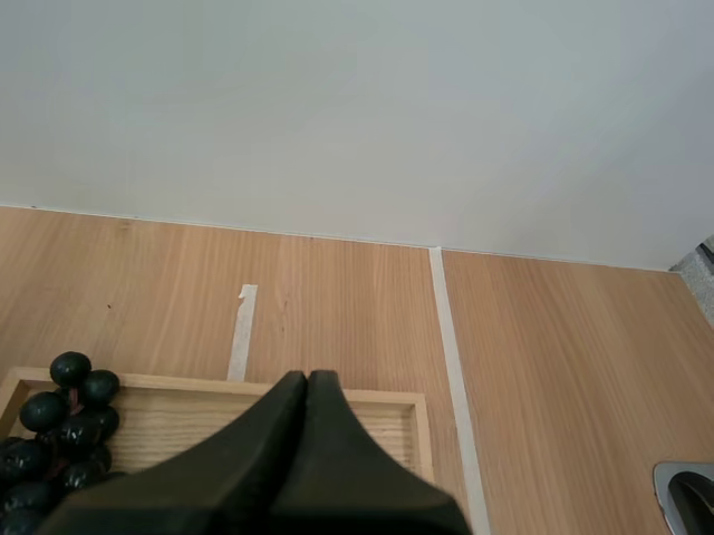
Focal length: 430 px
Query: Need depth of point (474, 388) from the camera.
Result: The depth is 33.2 cm.
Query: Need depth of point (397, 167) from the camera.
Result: The depth is 33.5 cm.
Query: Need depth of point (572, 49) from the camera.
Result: The depth is 26.3 cm.
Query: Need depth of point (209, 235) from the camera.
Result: The depth is 37.6 cm.
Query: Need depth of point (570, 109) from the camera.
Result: The depth is 29.6 cm.
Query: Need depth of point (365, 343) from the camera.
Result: The depth is 33.9 cm.
